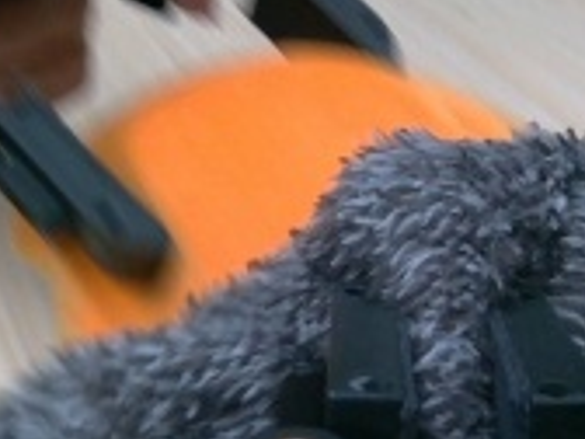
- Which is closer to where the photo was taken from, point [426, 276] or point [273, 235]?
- point [426, 276]
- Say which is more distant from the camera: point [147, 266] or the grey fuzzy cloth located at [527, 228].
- point [147, 266]
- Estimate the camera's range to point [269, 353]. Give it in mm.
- approximately 85 millimeters
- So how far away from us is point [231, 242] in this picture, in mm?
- approximately 113 millimeters
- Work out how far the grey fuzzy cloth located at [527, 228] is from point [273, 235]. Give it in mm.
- approximately 40 millimeters
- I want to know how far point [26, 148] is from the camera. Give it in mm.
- approximately 135 millimeters
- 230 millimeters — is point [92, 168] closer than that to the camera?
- yes
